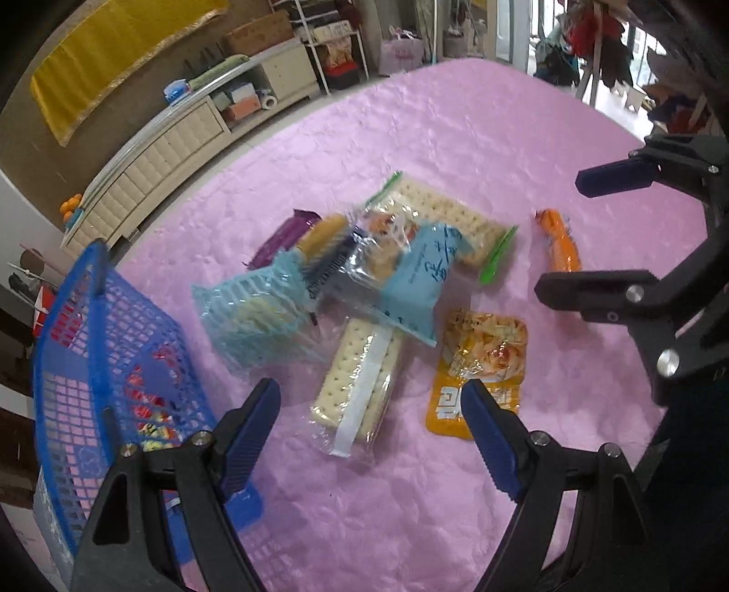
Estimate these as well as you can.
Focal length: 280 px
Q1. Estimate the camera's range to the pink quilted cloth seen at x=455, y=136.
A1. About 11.2 in

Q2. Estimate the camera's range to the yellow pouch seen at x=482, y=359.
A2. About 6.9 in

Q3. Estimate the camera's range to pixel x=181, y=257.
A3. About 11.2 in

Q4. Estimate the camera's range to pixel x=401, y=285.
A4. About 6.7 in

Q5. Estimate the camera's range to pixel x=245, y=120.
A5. About 45.7 in

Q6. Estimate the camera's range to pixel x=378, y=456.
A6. About 6.6 in

